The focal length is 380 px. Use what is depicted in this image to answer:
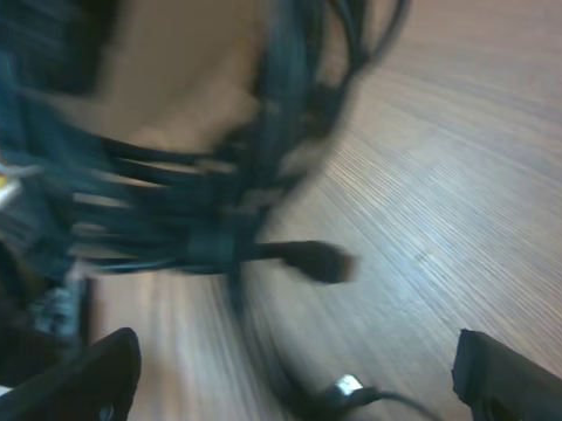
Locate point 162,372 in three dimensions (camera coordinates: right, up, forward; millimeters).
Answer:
(-115, -158, 375)

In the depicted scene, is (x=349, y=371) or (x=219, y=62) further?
(x=219, y=62)

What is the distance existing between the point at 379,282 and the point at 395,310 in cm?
2.7

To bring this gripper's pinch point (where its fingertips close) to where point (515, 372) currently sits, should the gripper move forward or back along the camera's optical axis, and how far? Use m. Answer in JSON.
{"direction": "back", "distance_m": 0.026}

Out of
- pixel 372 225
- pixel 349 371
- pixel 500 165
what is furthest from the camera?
pixel 372 225

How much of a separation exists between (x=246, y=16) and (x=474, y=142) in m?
0.657

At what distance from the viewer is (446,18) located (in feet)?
1.449

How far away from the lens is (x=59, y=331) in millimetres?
472

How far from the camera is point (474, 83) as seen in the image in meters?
0.353

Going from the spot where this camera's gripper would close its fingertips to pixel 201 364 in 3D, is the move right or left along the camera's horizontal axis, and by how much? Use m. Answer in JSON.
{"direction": "left", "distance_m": 0.077}

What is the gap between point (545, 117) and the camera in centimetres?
28.8

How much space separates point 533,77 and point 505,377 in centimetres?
33.7

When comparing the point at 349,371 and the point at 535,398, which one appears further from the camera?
the point at 349,371

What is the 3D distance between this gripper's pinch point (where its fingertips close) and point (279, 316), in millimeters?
242

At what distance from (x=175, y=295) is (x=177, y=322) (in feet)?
0.126

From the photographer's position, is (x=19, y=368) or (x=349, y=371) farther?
(x=19, y=368)

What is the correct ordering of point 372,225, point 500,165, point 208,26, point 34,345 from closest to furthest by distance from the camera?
point 500,165 < point 372,225 < point 34,345 < point 208,26

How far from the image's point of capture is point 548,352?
0.203 metres

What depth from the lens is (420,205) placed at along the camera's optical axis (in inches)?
12.21

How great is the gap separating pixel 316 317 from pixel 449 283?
10.7cm

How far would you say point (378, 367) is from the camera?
255 millimetres

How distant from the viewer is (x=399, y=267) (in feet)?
0.946

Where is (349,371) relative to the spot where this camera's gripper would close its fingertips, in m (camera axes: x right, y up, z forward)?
(0.043, -0.079, 0.170)

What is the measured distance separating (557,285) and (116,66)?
0.821 meters

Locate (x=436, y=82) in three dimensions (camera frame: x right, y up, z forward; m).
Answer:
(0.163, 0.134, 0.386)

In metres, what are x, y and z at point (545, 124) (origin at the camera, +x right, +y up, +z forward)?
(0.208, 0.068, 0.285)

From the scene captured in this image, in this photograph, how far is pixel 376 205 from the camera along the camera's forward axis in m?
0.338
